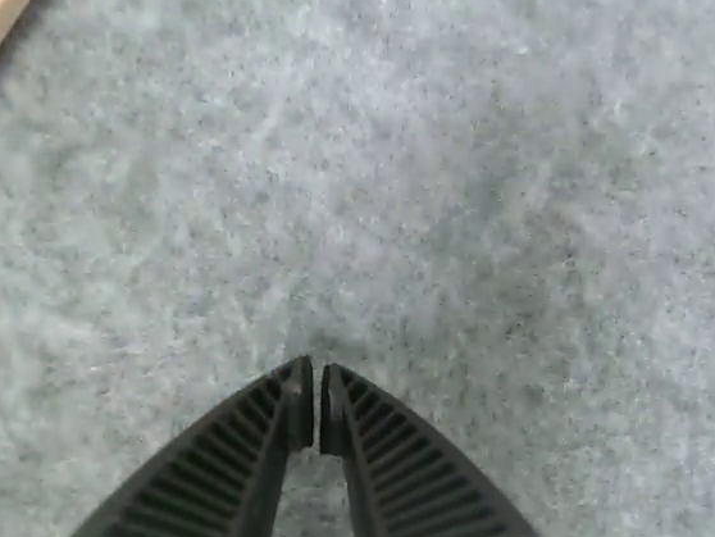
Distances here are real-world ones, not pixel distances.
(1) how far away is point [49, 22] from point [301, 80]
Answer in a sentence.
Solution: Measured in 3D, the distance from point [301, 80] to point [49, 22] is 5.9 cm.
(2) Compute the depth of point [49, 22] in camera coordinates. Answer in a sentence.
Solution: Point [49, 22] has a depth from the camera of 13.3 cm.
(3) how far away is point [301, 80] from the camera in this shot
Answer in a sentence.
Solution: Point [301, 80] sits 14.7 cm from the camera.
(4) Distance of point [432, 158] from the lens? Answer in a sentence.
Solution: In this image, the depth of point [432, 158] is roughly 15.4 cm.
